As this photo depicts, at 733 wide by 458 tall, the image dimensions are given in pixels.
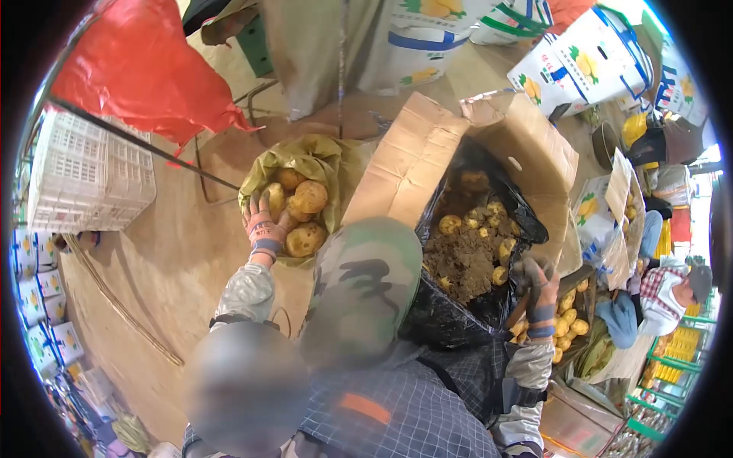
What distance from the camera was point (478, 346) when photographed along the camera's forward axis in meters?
0.471

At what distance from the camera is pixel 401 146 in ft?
1.406

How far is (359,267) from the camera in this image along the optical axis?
0.295m

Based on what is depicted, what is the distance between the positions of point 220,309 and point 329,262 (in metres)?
0.231

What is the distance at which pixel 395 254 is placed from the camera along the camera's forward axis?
11.34 inches

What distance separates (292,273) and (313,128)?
1.636ft

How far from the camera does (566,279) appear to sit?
0.718m

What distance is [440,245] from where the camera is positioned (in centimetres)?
65.4

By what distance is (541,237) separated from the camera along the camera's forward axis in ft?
1.790

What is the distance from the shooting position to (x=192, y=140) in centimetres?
68.9

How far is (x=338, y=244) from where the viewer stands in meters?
0.333

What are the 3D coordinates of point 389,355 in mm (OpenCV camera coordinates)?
(33, 219, 382)

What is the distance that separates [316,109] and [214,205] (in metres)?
0.488

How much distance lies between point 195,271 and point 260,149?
0.513m

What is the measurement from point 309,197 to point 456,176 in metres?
0.429

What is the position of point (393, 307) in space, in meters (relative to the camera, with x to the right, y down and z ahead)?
(0.030, 0.101, 0.311)

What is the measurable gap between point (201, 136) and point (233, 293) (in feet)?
2.387

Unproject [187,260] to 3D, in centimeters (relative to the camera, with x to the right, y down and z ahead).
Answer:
(-68.2, 9.9, 67.5)
